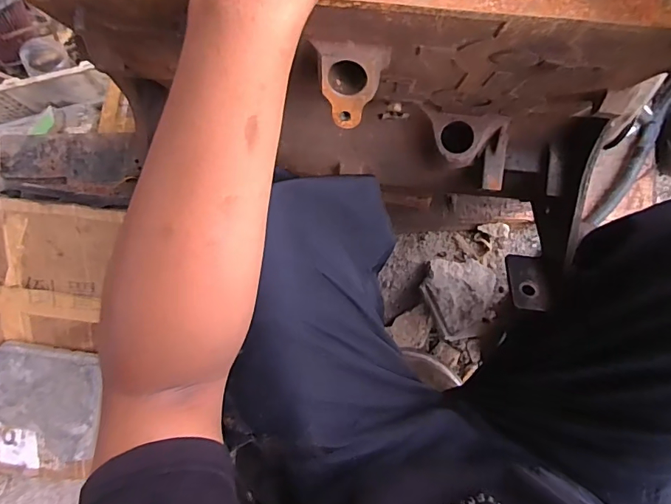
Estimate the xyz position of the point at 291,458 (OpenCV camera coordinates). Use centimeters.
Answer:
(-3.7, 17.2, 37.4)

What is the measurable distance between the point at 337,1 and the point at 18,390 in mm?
712

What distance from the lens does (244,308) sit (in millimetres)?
272

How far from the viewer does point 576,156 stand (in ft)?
1.494

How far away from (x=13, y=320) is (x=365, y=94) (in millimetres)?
654

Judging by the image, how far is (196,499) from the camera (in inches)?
9.00

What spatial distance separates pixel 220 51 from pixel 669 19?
0.224 meters

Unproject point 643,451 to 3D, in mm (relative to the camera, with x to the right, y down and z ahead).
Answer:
(253, 165, 372)

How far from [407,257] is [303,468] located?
16.70 inches

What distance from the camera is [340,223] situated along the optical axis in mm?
352

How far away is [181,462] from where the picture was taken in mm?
228

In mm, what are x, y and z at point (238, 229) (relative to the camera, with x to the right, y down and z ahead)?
(-53, -12, 243)

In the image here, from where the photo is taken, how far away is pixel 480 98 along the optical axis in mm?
382

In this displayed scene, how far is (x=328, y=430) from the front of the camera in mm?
375

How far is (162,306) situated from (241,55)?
0.135 m

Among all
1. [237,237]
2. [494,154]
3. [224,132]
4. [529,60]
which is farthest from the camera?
[494,154]

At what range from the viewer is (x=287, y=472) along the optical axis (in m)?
0.382

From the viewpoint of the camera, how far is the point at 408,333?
731mm

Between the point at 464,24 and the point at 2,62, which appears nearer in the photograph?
the point at 464,24

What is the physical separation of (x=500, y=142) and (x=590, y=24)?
24.4 centimetres

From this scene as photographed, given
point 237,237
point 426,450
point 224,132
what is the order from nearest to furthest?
point 224,132, point 237,237, point 426,450

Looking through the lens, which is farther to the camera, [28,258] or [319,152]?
[28,258]

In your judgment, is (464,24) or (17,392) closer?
(464,24)
